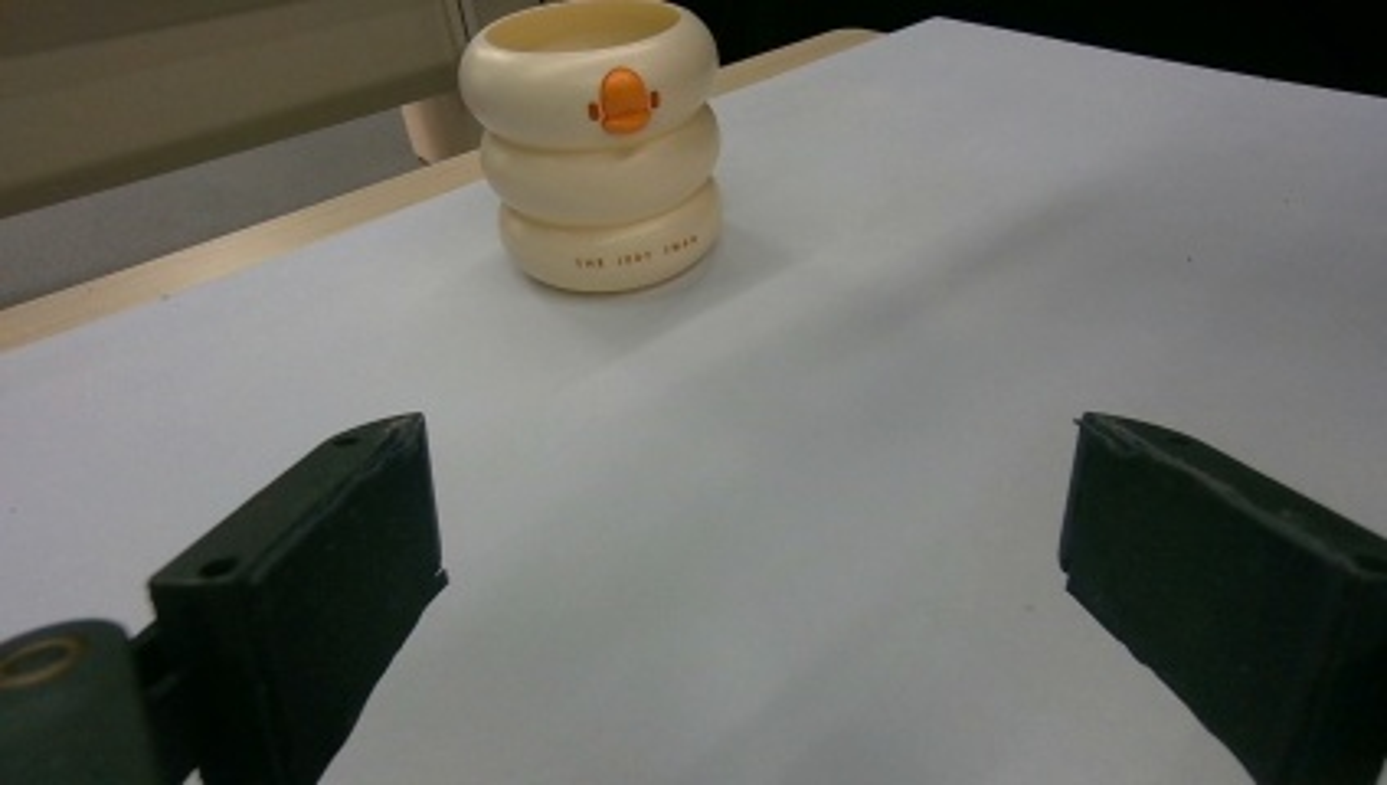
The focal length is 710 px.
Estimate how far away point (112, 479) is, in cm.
24.9
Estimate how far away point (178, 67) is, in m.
1.315
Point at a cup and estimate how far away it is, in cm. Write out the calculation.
Pixel: (596, 148)
Edge pixels: (483, 149), (719, 144)
Apparent span = √((719 − 483)² + (149 − 144)²) = 236 px
Actual span ≈ 9.6 cm
Distance = focal length × actual span ÷ apparent span = 710 × 9.6 ÷ 236 = 28.9 cm
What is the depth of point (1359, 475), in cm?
21.8
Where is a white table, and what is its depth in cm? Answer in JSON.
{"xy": [852, 328], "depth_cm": 28.8}
